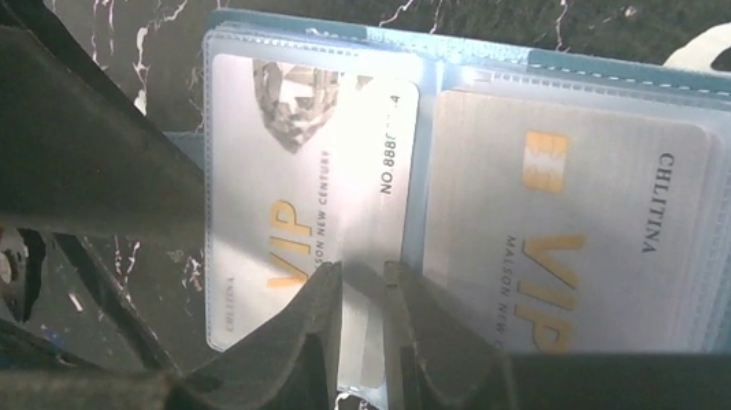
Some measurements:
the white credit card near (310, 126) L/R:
Left
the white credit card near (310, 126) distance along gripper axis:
2.6 centimeters
